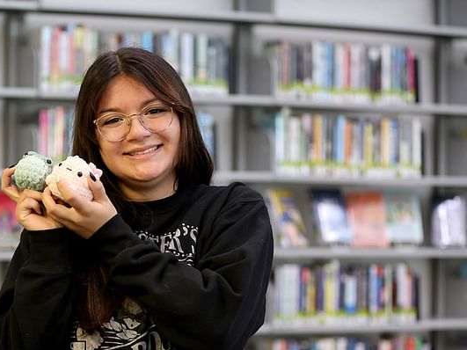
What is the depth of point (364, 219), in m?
4.133
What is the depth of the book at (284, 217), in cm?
400.4
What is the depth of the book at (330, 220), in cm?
405.1
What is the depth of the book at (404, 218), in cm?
420.3
